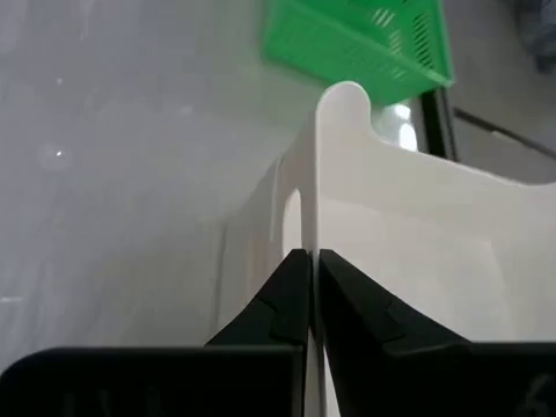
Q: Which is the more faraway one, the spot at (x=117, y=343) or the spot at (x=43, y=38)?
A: spot at (x=43, y=38)
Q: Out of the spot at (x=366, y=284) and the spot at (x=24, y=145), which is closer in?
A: spot at (x=366, y=284)
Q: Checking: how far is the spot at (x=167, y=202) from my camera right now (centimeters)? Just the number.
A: 21.2
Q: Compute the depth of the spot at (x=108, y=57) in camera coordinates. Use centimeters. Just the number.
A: 22.5
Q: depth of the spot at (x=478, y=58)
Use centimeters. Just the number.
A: 225.8
